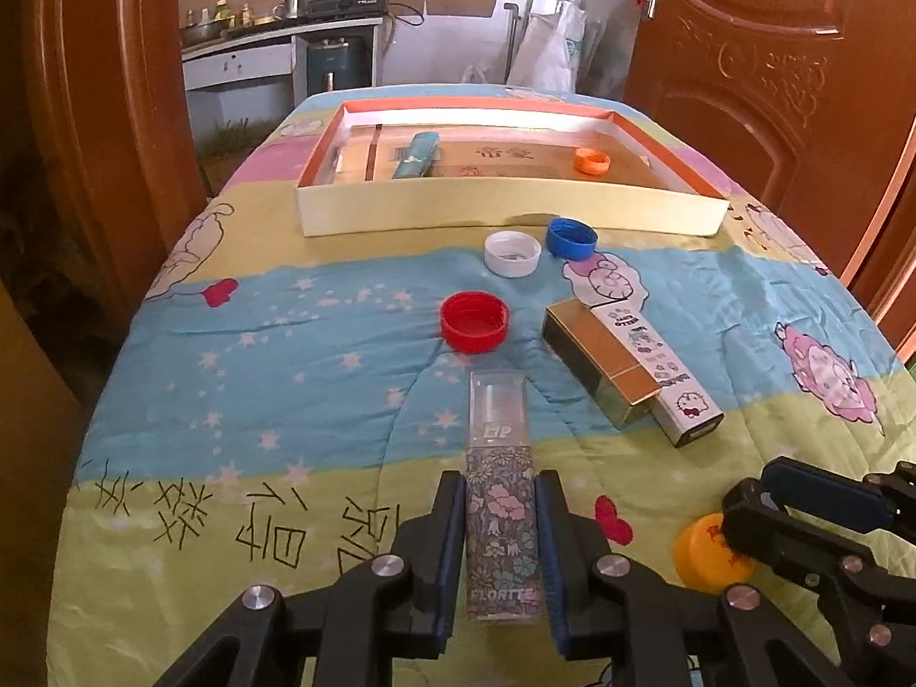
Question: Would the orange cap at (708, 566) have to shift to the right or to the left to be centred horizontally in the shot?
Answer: left

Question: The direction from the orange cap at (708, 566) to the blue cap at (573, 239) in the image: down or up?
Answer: up

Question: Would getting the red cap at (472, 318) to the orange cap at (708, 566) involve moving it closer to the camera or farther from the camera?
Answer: closer

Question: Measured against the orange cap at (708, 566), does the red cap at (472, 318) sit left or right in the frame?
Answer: left

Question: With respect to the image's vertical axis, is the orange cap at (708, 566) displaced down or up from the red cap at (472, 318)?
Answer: down

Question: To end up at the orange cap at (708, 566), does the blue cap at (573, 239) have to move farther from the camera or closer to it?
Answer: closer

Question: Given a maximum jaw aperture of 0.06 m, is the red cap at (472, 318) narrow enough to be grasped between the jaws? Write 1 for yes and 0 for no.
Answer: 1

